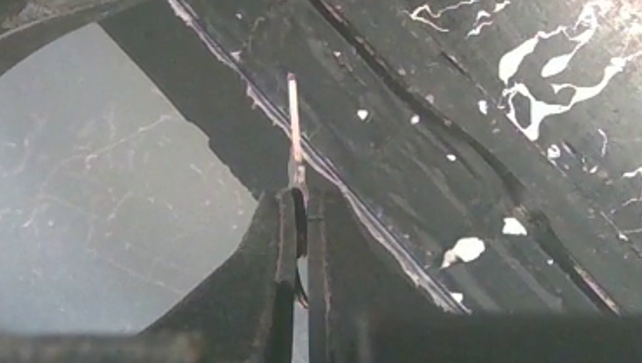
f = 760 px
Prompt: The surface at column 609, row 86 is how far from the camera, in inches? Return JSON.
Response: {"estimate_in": 13.2}

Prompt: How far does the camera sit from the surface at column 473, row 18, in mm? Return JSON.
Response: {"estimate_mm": 354}

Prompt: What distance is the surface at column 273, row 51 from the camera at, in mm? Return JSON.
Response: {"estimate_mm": 418}

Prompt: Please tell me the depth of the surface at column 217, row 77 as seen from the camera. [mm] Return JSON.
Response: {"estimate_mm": 441}

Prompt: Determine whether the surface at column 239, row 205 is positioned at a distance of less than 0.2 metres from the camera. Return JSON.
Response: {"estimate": false}

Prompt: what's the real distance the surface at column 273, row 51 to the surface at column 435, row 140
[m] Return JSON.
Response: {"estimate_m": 0.103}

